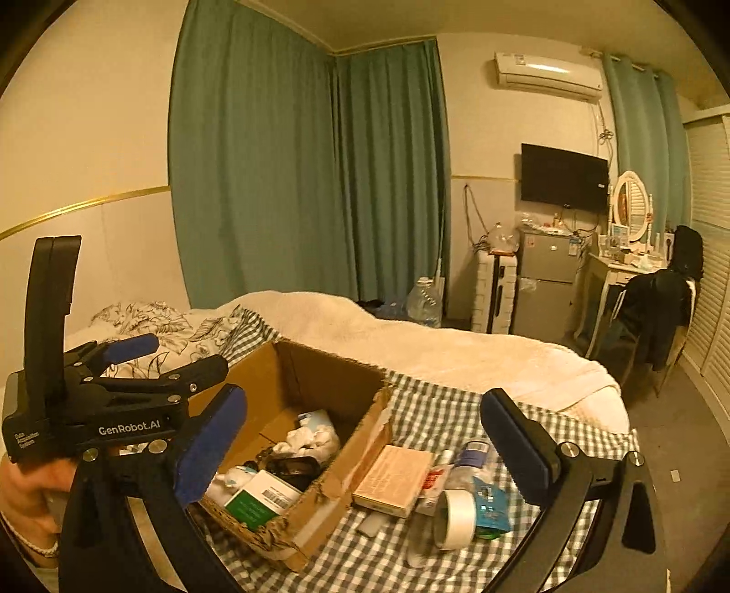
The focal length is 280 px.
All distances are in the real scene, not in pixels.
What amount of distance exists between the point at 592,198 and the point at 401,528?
2259 millimetres

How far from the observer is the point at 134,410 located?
0.307ft

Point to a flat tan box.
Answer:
[395,479]

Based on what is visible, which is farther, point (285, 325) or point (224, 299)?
point (224, 299)

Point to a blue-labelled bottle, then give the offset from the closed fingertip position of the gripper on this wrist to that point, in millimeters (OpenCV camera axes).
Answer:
(472, 456), offset (145, 169, 193)

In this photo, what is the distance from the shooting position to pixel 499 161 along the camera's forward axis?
1.712 meters

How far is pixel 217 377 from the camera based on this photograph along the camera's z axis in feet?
0.507

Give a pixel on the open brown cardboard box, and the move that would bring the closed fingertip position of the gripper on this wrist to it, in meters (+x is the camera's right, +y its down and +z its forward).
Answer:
[301, 438], offset (-0.094, 0.159, 0.246)

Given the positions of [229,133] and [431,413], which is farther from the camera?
[229,133]

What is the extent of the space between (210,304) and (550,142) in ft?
7.983

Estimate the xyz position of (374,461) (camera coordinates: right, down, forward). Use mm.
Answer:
(14, 218, 350)

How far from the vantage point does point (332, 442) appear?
1.275 ft

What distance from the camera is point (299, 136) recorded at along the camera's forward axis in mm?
1658

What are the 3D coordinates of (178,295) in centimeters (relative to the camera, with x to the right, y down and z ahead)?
(-79.8, -4.5, 101.4)

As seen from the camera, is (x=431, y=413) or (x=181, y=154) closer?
(x=431, y=413)

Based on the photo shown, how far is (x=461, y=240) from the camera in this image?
2.060 metres

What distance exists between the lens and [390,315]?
1.946m

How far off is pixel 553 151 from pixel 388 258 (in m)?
1.644

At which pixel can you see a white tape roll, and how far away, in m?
[454,513], 0.227 m

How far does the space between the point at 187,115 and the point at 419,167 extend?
1.712 meters

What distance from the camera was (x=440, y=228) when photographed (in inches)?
83.72
